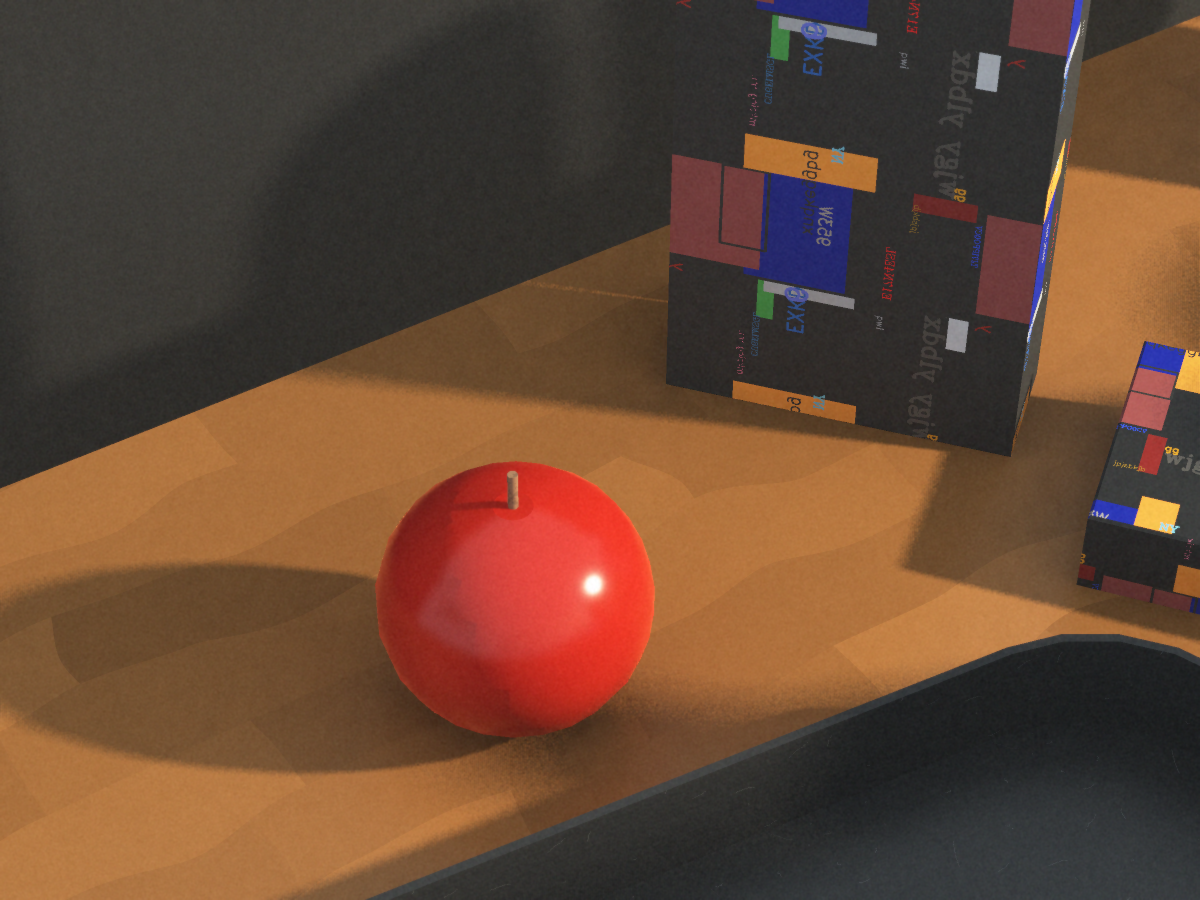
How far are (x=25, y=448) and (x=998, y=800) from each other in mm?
432

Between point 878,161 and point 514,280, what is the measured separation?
36.4 cm

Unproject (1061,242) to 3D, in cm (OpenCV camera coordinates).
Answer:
(13.7, -6.2, 84.5)

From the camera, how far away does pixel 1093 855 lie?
26.41 inches

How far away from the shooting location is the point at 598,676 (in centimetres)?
67.2

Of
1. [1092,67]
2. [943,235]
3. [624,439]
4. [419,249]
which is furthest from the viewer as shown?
[419,249]

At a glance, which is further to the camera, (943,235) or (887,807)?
(943,235)

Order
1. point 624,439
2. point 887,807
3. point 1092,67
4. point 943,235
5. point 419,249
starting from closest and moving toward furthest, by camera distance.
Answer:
point 887,807, point 943,235, point 624,439, point 1092,67, point 419,249

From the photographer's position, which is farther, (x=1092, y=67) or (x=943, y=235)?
(x=1092, y=67)

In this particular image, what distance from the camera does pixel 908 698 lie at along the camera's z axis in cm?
66.9

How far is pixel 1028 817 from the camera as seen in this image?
2.229 ft

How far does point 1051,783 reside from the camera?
2.254 feet

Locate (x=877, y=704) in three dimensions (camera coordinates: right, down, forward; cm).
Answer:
(6.5, 5.9, 66.6)

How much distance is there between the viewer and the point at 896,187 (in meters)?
0.73

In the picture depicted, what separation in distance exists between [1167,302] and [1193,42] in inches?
5.28

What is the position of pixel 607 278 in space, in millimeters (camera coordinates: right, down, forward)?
(2, -50, 832)

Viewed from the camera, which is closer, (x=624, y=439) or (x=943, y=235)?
(x=943, y=235)

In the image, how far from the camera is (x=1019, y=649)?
0.68 meters

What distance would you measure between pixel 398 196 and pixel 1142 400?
345 millimetres

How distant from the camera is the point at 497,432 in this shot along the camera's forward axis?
78.3cm

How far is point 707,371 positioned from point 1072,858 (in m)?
0.19

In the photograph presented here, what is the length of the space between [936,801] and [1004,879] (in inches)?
1.08

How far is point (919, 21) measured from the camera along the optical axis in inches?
27.25
